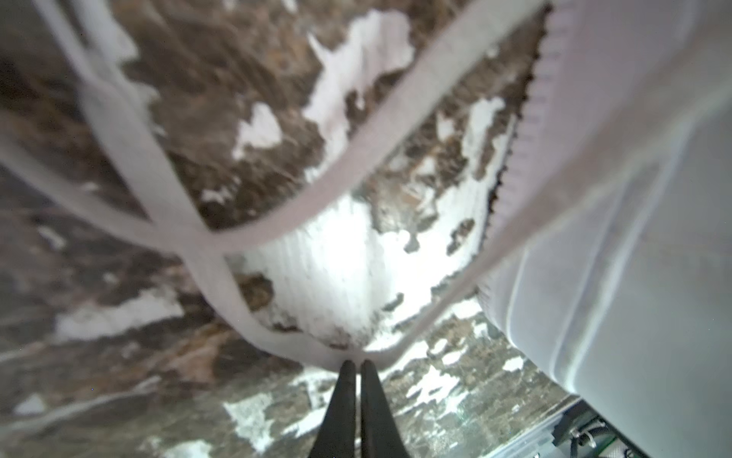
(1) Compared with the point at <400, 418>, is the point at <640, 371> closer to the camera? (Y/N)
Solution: Y
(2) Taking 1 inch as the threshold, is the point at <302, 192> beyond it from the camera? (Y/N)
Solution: Y
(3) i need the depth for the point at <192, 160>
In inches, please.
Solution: 2.1 inches
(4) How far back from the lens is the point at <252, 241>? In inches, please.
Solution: 2.6 inches
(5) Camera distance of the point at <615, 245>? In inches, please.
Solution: 2.4 inches
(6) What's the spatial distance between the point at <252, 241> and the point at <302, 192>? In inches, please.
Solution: 0.7 inches
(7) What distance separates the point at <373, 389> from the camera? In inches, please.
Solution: 3.0 inches
